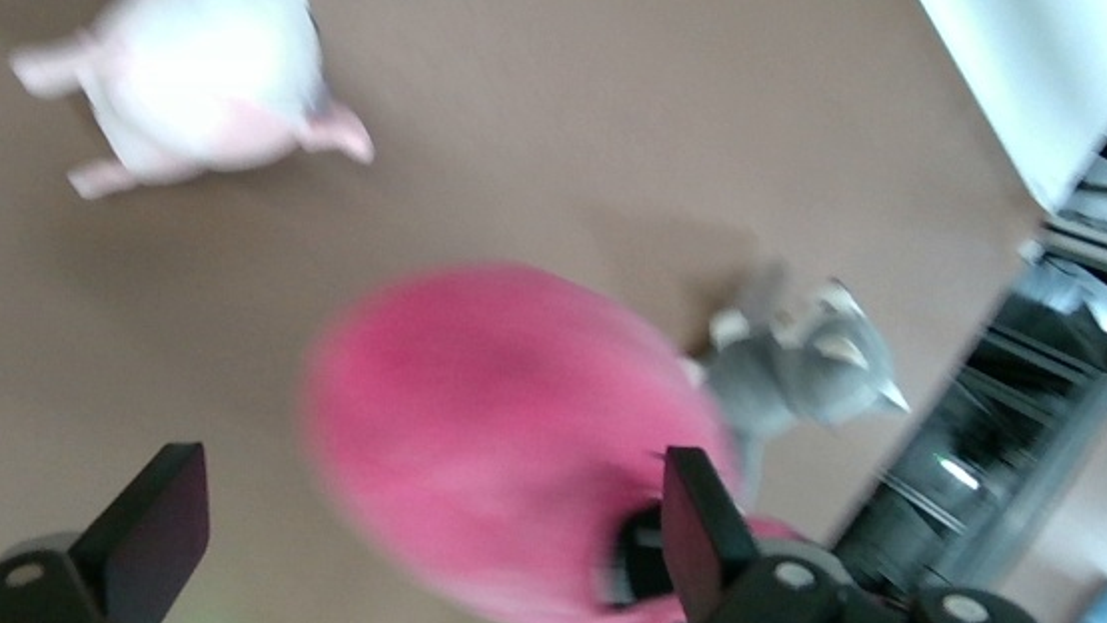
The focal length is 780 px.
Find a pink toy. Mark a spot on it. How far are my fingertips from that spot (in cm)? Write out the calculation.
Where the fingertips would meet: pixel (435, 491), depth: about 16.4 cm
Pink toy: pixel (492, 408), depth: about 20.9 cm
Ahead = object depth - fingertip depth = 20.9 - 16.4 = 4.5 cm
Right of the fingertips: about 1.3 cm
Down from the fingertips: about -0.5 cm
Straight-line distance = sqrt(ahead^2 + right^2 + down^2) = sqrt(4.5^2 + 1.3^2 + (-0.5)^2) = 4.7 cm
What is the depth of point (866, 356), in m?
0.714
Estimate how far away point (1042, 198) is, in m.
1.081
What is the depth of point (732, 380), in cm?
78.8
